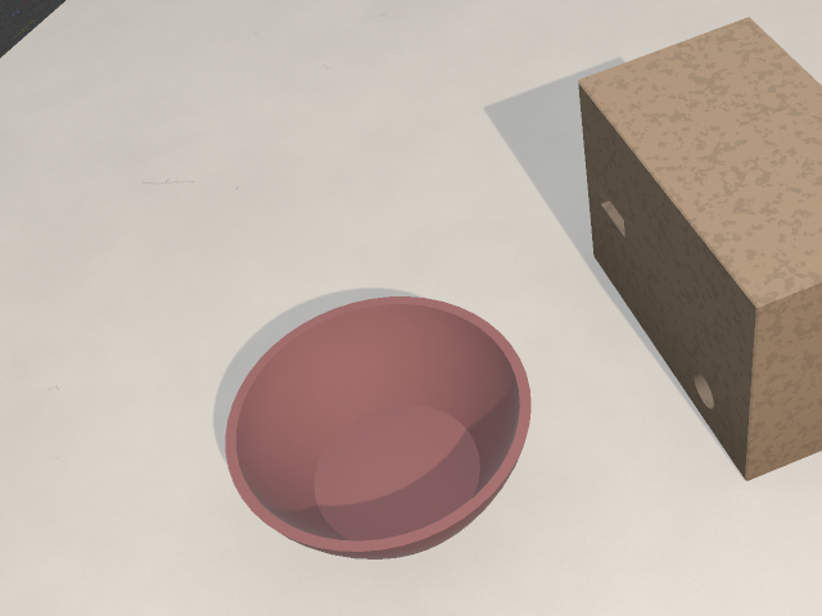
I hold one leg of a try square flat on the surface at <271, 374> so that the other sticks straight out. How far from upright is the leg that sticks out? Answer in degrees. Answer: 72
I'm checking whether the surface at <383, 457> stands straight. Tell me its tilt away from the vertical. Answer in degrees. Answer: 90
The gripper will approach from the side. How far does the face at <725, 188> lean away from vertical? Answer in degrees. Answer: 90
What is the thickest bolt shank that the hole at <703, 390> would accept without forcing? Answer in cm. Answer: 1.2
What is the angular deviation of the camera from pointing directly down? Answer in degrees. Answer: 43
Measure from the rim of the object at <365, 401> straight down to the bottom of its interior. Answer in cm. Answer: 3.0
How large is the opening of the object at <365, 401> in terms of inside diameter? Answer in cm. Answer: 8.0
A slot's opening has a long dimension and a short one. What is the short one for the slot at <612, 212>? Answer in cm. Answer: 0.7
